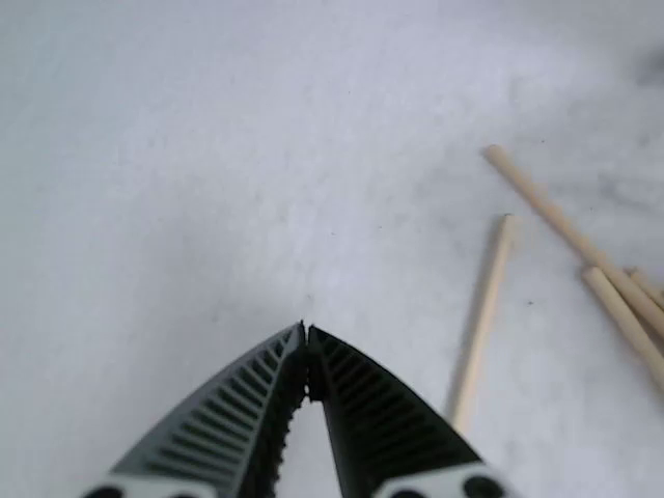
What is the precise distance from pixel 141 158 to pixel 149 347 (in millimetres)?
85

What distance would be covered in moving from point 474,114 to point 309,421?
0.129 m

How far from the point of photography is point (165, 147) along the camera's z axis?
211mm

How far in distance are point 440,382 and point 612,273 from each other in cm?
6.5

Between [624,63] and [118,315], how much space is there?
0.216 m

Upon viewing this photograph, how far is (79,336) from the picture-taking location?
18.8 centimetres

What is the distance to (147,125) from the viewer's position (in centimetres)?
21.7

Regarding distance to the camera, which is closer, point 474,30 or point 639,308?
point 639,308

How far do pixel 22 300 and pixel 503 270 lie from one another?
19.3cm

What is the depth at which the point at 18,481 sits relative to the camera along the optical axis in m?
0.173

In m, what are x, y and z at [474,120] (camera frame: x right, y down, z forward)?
(0.059, -0.047, 0.183)

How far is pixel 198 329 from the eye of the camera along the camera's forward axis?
0.177 m

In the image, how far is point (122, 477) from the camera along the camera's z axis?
0.077 meters

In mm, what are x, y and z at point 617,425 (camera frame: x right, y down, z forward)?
(87, 54, 139)

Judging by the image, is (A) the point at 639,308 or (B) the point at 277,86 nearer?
(A) the point at 639,308

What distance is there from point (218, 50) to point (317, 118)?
0.066 metres

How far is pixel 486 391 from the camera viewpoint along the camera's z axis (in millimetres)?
149

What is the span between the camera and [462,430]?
14.7 centimetres

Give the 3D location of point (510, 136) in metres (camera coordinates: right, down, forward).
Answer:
(0.071, -0.040, 0.177)

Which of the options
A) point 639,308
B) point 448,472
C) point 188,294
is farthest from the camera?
point 188,294

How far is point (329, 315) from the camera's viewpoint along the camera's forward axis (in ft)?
0.550

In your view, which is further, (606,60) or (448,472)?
(606,60)

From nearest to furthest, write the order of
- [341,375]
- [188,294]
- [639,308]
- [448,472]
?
[448,472] < [341,375] < [639,308] < [188,294]
